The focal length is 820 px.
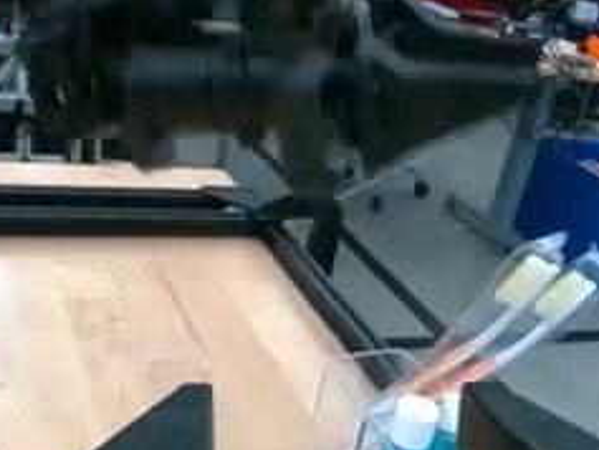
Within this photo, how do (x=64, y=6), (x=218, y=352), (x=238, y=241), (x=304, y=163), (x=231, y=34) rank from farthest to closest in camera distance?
(x=238, y=241), (x=218, y=352), (x=64, y=6), (x=231, y=34), (x=304, y=163)

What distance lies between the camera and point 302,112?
34.4 cm

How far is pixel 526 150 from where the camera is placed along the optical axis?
128.43 inches

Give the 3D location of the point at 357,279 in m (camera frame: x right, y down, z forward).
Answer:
(0.191, 0.187, 2.773)

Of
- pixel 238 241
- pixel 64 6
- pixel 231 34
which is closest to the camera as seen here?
pixel 231 34

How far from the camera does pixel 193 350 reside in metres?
0.600

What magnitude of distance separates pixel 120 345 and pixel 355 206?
9.525ft

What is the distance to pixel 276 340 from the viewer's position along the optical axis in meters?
0.634

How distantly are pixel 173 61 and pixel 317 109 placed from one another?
0.103 meters

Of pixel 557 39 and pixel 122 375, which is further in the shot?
pixel 557 39

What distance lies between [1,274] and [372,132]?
1.300 feet

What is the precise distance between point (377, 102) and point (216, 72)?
0.085m

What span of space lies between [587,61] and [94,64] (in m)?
2.725

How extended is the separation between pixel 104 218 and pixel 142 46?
0.354 m

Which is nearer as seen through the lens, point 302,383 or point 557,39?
point 302,383

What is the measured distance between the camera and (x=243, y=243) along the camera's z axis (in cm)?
78.8

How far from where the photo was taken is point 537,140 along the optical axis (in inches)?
128.26

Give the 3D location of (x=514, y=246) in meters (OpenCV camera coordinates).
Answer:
(0.840, 0.089, 3.265)

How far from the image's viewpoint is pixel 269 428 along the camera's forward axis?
529 mm

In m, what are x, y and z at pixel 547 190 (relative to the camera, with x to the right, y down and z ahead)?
(0.958, -0.128, 3.243)

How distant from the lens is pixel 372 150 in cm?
37.8

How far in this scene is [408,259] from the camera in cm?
301.6

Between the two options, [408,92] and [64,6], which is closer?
[408,92]
